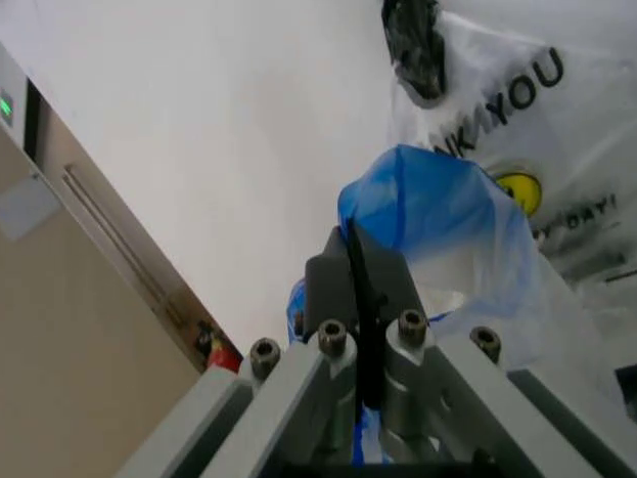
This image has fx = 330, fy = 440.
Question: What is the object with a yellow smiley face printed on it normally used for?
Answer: It is normally used for carrying purchased goods.

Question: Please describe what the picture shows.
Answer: A robotic gripper holds a translucent blue plastic item above a white surface, with a clear printed plastic bag nearby and a floor and door in the background.

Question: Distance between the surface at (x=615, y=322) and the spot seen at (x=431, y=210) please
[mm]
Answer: 462

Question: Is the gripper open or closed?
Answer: Closed, or nearly so.

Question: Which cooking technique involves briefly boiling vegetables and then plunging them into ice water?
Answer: Blanching.

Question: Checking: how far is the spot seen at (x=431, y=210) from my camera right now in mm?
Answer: 148

